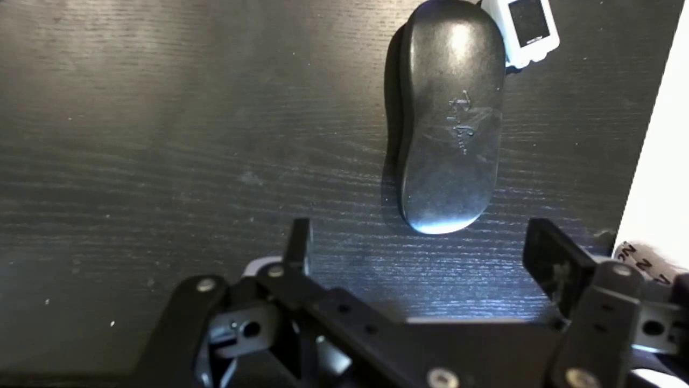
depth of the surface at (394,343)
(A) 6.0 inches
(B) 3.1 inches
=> B
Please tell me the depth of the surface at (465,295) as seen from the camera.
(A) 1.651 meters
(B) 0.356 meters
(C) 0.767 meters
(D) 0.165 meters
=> B
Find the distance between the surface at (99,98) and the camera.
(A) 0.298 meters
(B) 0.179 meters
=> A
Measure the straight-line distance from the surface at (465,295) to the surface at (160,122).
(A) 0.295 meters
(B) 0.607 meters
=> A
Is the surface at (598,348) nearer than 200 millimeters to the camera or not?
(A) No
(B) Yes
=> B
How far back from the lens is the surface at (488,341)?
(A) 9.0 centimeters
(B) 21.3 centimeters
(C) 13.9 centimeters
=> A
